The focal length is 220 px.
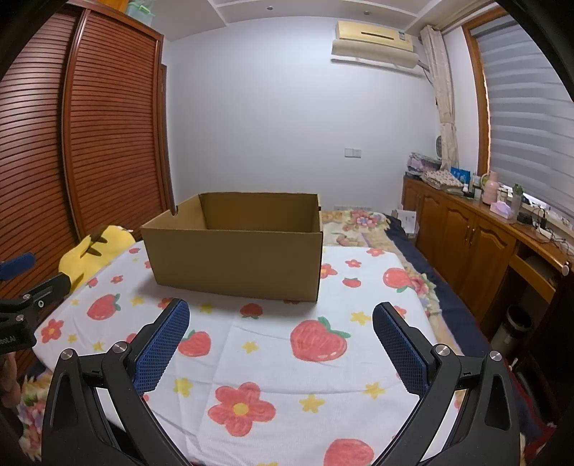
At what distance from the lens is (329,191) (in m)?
2.171

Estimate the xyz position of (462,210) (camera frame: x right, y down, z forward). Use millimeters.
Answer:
(1206, -176, 1104)

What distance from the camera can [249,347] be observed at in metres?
0.259

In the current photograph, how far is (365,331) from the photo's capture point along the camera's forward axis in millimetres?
275

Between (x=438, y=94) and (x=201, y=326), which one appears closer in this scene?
(x=201, y=326)

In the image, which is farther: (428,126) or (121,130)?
(428,126)

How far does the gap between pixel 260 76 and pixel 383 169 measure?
60.62 inches

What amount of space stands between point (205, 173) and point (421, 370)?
2.405m

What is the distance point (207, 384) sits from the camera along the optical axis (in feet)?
0.664

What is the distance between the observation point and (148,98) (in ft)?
3.151

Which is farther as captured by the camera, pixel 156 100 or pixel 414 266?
pixel 156 100

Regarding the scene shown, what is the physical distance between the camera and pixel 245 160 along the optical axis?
210.3cm

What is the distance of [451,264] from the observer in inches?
48.18

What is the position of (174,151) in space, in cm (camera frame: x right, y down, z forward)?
(-116.6, -93.5, 209.0)

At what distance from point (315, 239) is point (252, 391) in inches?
8.08

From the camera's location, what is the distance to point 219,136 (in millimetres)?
2008

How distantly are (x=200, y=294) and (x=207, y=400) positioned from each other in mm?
203
